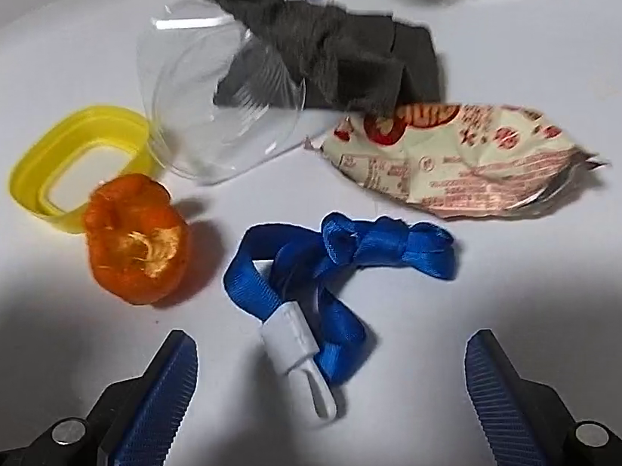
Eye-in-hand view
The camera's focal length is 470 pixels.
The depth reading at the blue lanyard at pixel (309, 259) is 15.6 cm.
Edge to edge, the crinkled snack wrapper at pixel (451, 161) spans 4.4 cm.
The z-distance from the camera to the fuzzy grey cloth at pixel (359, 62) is 15.1 cm.
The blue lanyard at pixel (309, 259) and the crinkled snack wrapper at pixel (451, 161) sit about 7.0 cm from each other.
